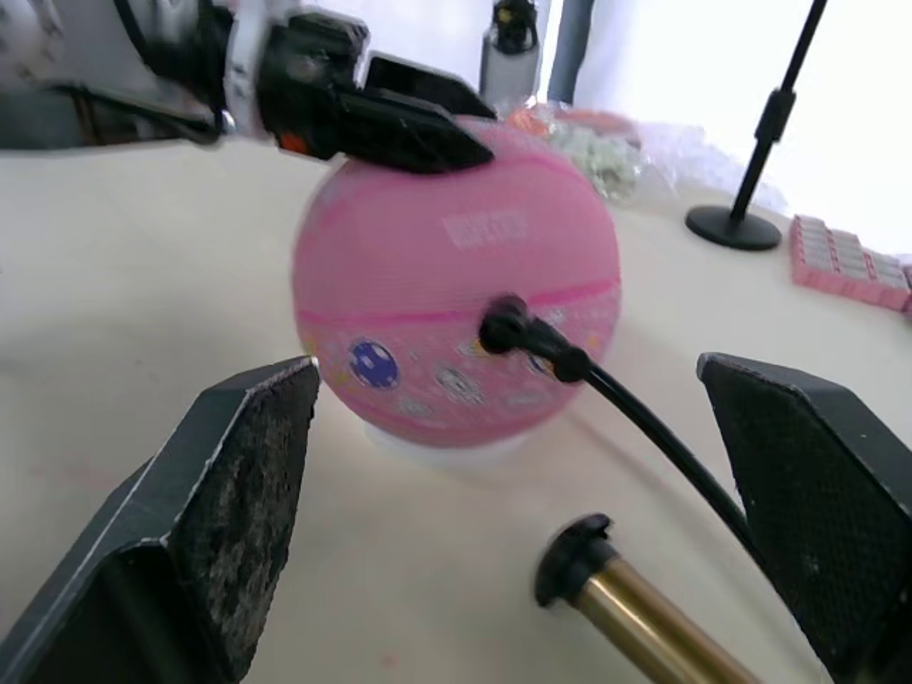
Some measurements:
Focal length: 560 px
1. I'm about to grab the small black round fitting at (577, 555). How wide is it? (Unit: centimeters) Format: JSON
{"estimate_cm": 2.2}
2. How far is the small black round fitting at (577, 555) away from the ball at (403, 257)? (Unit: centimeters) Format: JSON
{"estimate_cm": 15.2}
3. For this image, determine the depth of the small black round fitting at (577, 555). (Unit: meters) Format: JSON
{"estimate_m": 0.245}
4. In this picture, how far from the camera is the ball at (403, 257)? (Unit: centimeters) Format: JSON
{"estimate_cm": 24.3}
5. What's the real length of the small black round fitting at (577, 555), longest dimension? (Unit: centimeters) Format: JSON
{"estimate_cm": 5.0}
